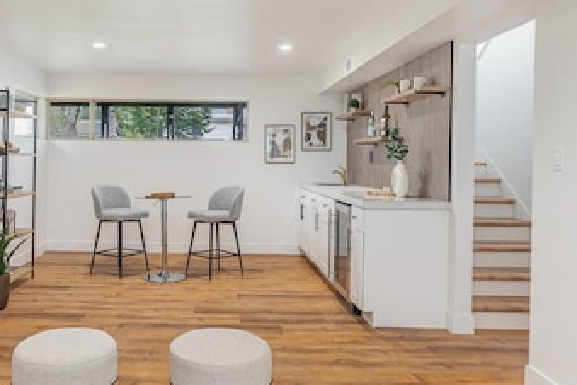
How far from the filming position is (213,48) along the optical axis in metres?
5.05

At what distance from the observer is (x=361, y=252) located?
13.6 feet

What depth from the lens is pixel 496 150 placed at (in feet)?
18.7

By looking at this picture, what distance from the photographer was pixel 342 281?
466 cm

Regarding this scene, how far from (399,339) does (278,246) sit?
327cm

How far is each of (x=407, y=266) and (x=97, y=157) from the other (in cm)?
427

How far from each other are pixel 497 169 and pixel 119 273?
397 centimetres

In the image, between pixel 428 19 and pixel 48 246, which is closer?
pixel 428 19

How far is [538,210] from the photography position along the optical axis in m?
3.09

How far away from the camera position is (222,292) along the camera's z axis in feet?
16.4

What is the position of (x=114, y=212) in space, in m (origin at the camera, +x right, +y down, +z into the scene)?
(-1.87, 0.21, 5.48)

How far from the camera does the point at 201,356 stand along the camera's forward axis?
2.15m

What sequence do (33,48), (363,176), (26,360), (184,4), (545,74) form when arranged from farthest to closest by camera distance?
(363,176), (33,48), (184,4), (545,74), (26,360)

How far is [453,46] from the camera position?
13.1 feet

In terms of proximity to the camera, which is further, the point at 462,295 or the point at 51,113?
the point at 51,113

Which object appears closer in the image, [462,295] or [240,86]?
[462,295]

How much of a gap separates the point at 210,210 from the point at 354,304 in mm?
2450

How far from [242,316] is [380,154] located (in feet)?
7.73

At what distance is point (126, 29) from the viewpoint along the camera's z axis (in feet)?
13.8

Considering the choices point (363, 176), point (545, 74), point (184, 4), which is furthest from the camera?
point (363, 176)

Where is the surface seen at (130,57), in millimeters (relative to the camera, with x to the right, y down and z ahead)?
(-1676, -1429, 5351)

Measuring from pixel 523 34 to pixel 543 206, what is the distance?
10.8ft

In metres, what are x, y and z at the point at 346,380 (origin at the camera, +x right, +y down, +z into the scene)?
(0.30, 1.05, 3.11)
